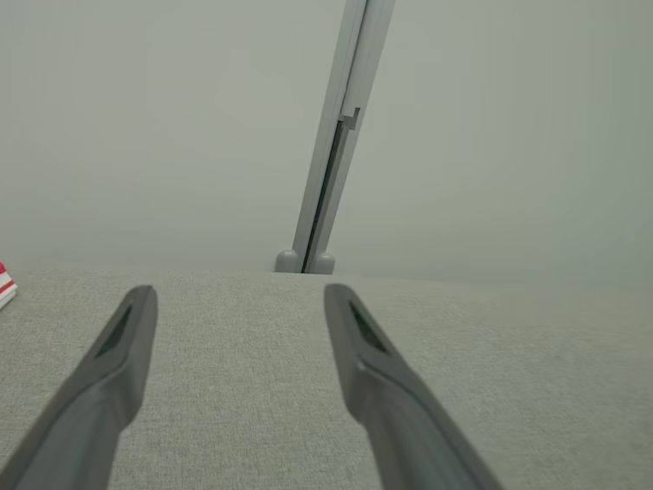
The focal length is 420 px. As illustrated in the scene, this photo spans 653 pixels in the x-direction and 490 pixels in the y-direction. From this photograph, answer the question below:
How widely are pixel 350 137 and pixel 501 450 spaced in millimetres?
551

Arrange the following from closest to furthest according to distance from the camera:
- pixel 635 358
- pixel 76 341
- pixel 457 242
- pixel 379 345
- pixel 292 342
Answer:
pixel 379 345 < pixel 76 341 < pixel 292 342 < pixel 635 358 < pixel 457 242

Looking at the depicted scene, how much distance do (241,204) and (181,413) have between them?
1.699 ft

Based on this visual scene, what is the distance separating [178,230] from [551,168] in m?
0.70

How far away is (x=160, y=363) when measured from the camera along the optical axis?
0.903 ft

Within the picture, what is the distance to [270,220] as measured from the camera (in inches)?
29.82

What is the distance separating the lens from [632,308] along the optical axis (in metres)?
0.60

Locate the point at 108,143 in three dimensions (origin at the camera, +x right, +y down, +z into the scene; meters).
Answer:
(-0.334, -0.160, 0.614)

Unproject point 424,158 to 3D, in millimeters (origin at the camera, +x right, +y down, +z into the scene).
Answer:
(167, -150, 786)

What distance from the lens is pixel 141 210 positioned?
26.61 inches

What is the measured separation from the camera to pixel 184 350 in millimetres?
296

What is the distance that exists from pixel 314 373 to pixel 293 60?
50.8 centimetres

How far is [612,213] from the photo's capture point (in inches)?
37.65

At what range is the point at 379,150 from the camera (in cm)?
75.7

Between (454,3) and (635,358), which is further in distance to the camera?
(454,3)

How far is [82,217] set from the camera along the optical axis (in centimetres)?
65.0

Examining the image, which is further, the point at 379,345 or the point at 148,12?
the point at 148,12

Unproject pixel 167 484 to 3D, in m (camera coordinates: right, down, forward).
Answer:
(-0.081, 0.125, 0.201)

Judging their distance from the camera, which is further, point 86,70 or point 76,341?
point 86,70

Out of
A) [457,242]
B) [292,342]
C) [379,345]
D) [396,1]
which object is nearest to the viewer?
[379,345]

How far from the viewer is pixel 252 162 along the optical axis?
698 millimetres

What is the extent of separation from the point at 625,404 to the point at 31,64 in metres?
0.78

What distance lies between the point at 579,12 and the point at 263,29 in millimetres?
506
